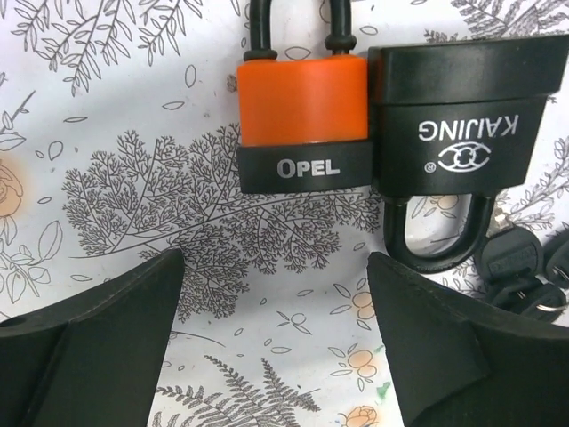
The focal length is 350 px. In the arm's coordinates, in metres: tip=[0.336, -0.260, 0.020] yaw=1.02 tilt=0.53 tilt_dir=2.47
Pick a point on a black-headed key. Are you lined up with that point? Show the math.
Black-headed key: pixel (510, 253)
Where the gripper would land: (273, 255)
Gap right in the picture ≈ 0.102 m
Gap up in the picture ≈ 0.003 m
Picture right, in the arm's axes = (cos(yaw), sin(yaw)) = (cos(1.02), sin(1.02)) = (0.523, 0.852)
Picture up, in the arm's axes = (-sin(yaw), cos(yaw)) = (-0.852, 0.523)
Move = gap right × picture right + gap up × picture up = 0.102 × (0.523, 0.852) + 0.003 × (-0.852, 0.523) = (0.051, 0.088) m
Goal = tip + move = (0.336, -0.260) + (0.051, 0.088) = (0.387, -0.172) m
Distance to move = √(0.051² + 0.088²) = 0.102 m
Lined up (within 0.02 m)? 0.102 ≥ 0.02, so no
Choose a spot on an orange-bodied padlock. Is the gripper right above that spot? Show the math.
Orange-bodied padlock: pixel (305, 142)
Where the gripper would land: (273, 255)
Gap right in the picture ≈ 0.009 m
Gap up in the picture ≈ 0.052 m
Picture right, in the arm's axes = (cos(yaw), sin(yaw)) = (cos(1.02), sin(1.02)) = (0.523, 0.852)
Picture up, in the arm's axes = (-sin(yaw), cos(yaw)) = (-0.852, 0.523)
Move = gap right × picture right + gap up × picture up = 0.009 × (0.523, 0.852) + 0.052 × (-0.852, 0.523) = (-0.040, 0.035) m
Goal = tip + move = (0.336, -0.260) + (-0.040, 0.035) = (0.296, -0.225) m
Distance to move = √((-0.040)² + 0.035²) = 0.053 m
Lined up (within 0.02 m)? 0.053 ≥ 0.02, so no
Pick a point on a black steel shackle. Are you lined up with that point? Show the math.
Black steel shackle: pixel (340, 42)
Where the gripper would land: (273, 255)
Gap right in the picture ≈ 0.021 m
Gap up in the picture ≈ 0.083 m
Picture right, in the arm's axes = (cos(yaw), sin(yaw)) = (cos(1.02), sin(1.02)) = (0.523, 0.852)
Picture up, in the arm's axes = (-sin(yaw), cos(yaw)) = (-0.852, 0.523)
Move = gap right × picture right + gap up × picture up = 0.021 × (0.523, 0.852) + 0.083 × (-0.852, 0.523) = (-0.060, 0.061) m
Goal = tip + move = (0.336, -0.260) + (-0.060, 0.061) = (0.276, -0.199) m
Distance to move = √((-0.060)² + 0.061²) = 0.086 m
Lined up (within 0.02 m)? 0.086 ≥ 0.02, so no
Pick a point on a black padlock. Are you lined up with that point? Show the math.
Black padlock: pixel (457, 107)
Where the gripper would land: (273, 255)
Gap right in the picture ≈ 0.055 m
Gap up in the picture ≈ 0.064 m
Picture right, in the arm's axes = (cos(yaw), sin(yaw)) = (cos(1.02), sin(1.02)) = (0.523, 0.852)
Picture up, in the arm's axes = (-sin(yaw), cos(yaw)) = (-0.852, 0.523)
Move = gap right × picture right + gap up × picture up = 0.055 × (0.523, 0.852) + 0.064 × (-0.852, 0.523) = (-0.026, 0.080) m
Goal = tip + move = (0.336, -0.260) + (-0.026, 0.080) = (0.310, -0.180) m
Distance to move = √((-0.026)² + 0.080²) = 0.084 m
Lined up (within 0.02 m)? 0.084 ≥ 0.02, so no
